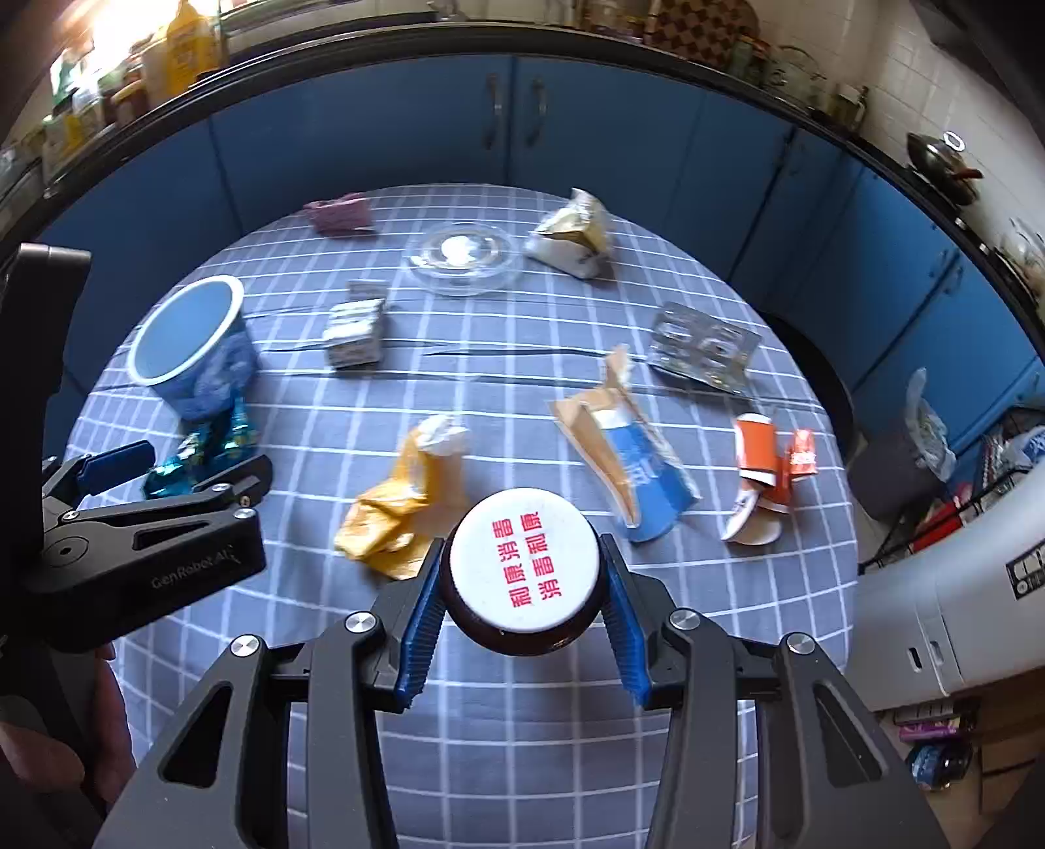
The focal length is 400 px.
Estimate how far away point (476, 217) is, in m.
0.31
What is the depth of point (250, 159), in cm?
29.1
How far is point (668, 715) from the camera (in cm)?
13.6
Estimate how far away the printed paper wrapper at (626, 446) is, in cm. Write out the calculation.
Actual size ≈ 3.5 cm
Endpoints: (589, 465), (658, 431)
Size in the image = √((658 - 589)² + (465 - 431)²) = 77 px
Depth = focal length × actual size / size in the image = 400 × 3.5 / 77 = 18.2 cm
